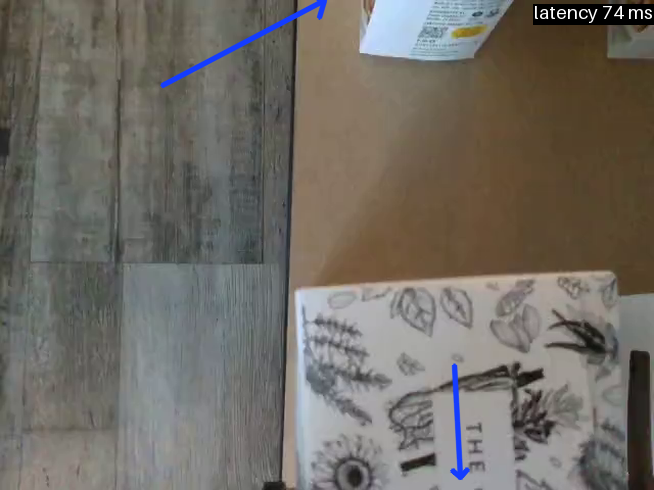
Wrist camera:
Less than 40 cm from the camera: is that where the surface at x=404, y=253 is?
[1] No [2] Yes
[2]
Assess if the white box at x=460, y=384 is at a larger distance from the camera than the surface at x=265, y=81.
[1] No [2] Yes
[1]
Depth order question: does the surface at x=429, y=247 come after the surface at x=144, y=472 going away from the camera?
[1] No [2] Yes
[1]
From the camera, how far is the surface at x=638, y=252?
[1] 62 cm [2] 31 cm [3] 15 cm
[2]
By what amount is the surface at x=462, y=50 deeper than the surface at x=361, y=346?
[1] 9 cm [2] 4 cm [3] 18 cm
[3]
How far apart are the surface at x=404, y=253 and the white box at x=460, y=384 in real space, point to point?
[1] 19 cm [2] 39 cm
[1]
